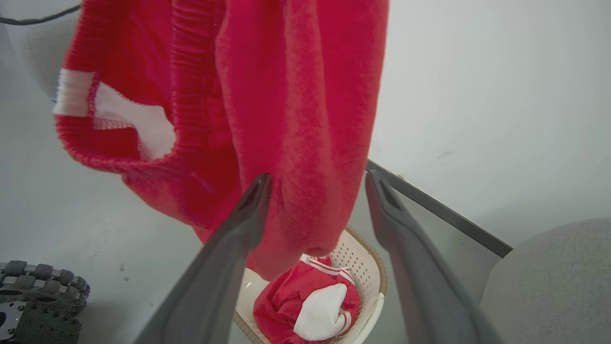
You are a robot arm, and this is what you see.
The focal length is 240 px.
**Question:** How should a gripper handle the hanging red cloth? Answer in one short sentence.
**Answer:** Pinch a fold of it firmly and move slowly so it doesn't slip or snag.

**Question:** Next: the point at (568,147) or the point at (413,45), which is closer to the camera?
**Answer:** the point at (568,147)

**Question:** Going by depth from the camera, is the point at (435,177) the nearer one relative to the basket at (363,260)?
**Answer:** no

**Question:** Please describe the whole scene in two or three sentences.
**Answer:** A red cloth item with white patches hangs close to the camera, near two dark, blurry gripper fingers. Below it, a cream-colored basket holding more red and white fabric sits on a grey floor. There is a pale wall with a dark strip along its base, a rounded grey object at the lower right, and a dark object with a chunky tread at the lower left.

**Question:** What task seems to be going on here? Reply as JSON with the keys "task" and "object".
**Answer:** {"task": "moving laundry into or out of a container", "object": "red and white fabric item"}

